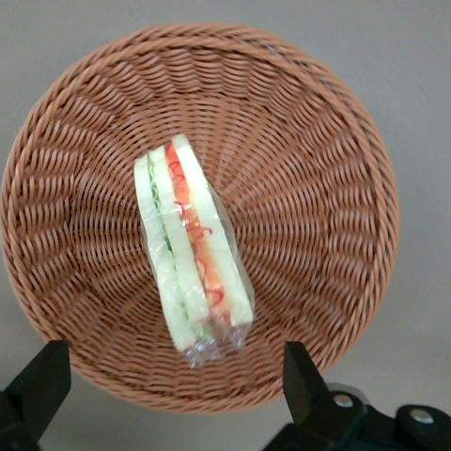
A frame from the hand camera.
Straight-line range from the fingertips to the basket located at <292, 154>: 192mm.
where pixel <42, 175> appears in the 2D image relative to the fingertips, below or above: Above.
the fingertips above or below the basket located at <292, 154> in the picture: Below.
